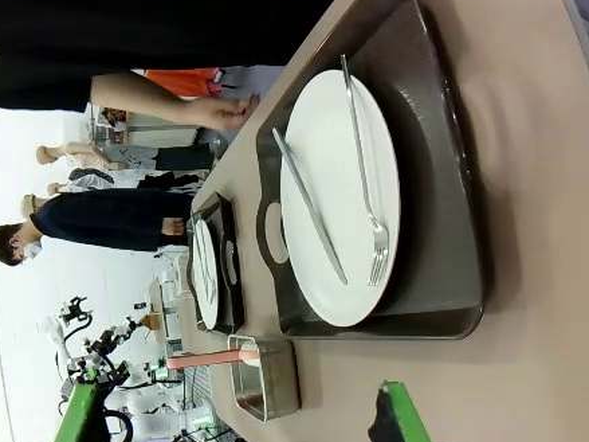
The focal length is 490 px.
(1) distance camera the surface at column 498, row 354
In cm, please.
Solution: Around 31.6 centimetres
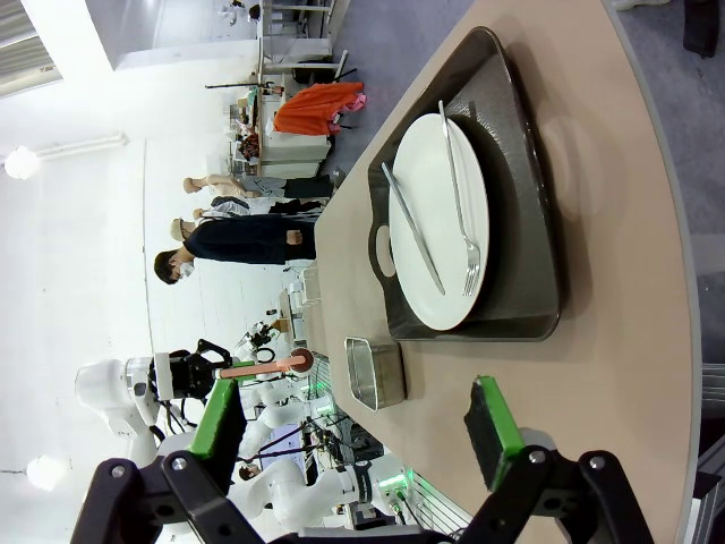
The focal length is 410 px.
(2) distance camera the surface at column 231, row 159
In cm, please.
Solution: Around 429.5 centimetres
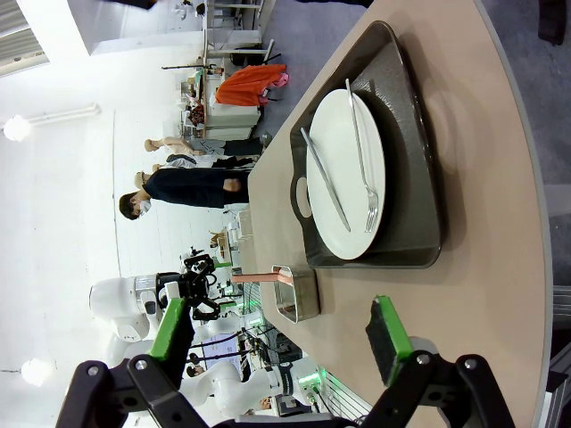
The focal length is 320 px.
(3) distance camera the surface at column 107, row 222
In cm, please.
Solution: Around 405.8 centimetres
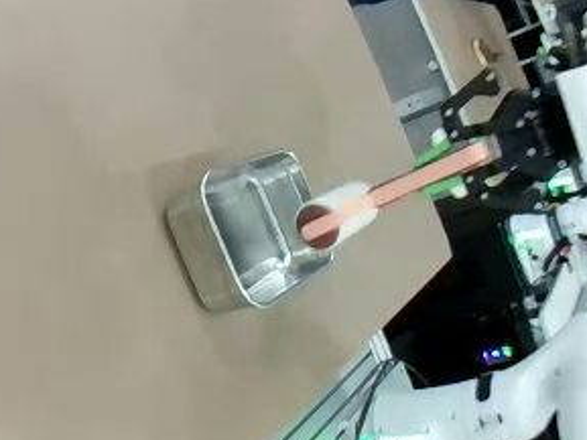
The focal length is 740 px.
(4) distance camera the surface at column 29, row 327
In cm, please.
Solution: Around 47.9 centimetres
